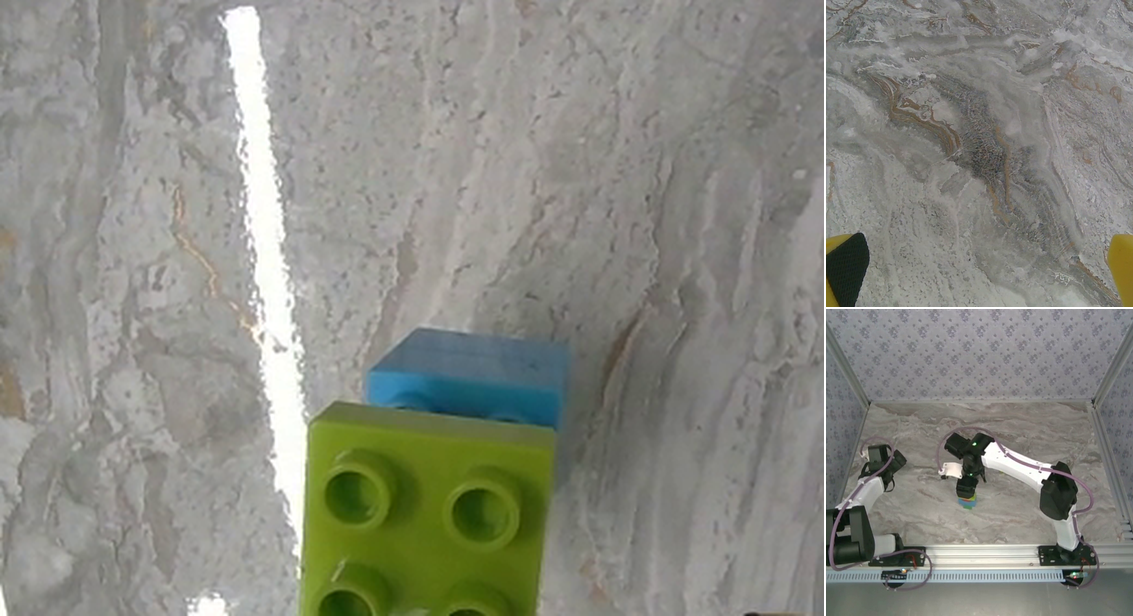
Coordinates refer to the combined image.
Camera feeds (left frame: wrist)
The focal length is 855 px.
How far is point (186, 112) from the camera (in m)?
0.21
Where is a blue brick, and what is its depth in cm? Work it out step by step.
Position in the image: (471, 375)
Edge pixels: (378, 362), (565, 387)
Apparent size = sqrt((565 - 378)^2 + (387 - 362)^2) = 189 px
True size ≈ 3.4 cm
Distance = focal length * true size / apparent size = 855 * 3.4 / 189 = 15.4 cm
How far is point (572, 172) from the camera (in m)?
0.20
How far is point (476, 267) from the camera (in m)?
0.21
